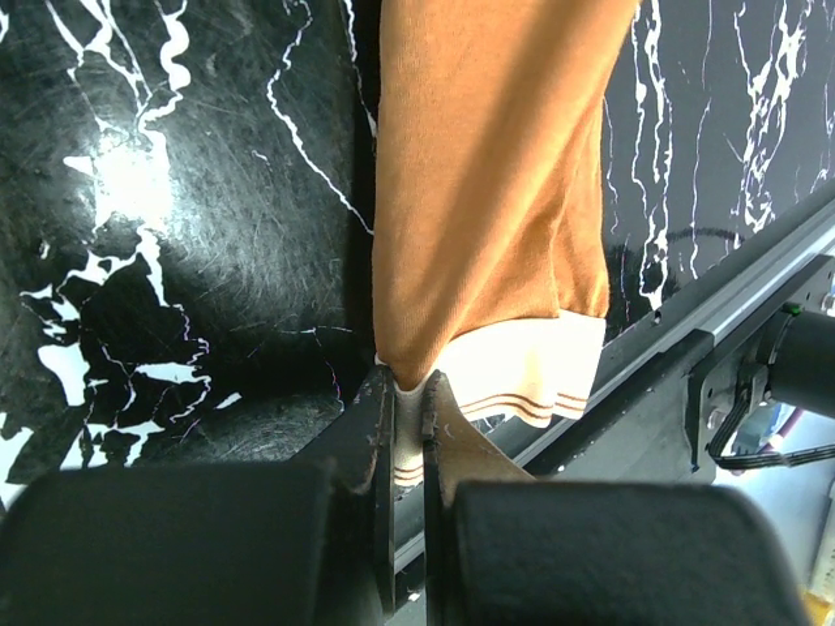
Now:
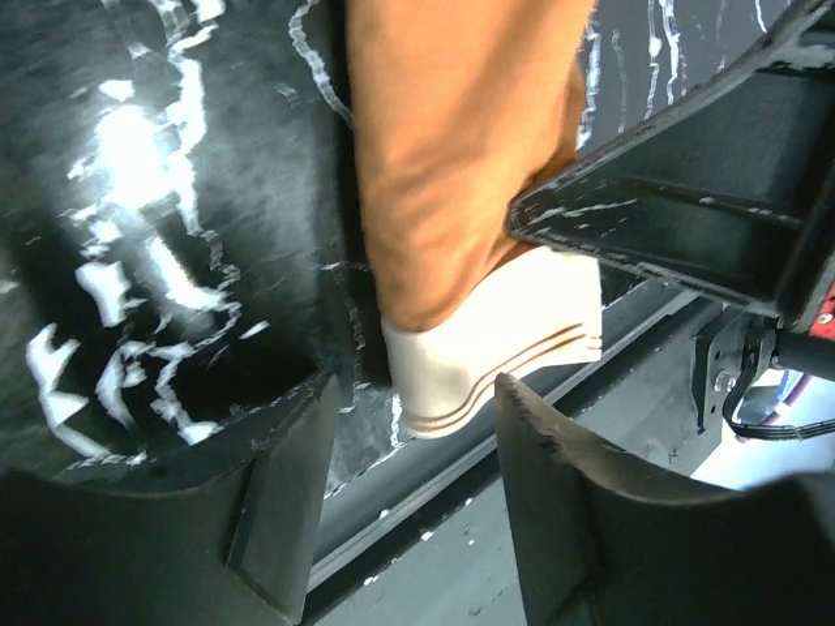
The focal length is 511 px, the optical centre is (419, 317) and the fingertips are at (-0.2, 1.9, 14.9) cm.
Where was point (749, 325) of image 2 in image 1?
[741, 361]
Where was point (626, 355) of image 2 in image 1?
[617, 396]
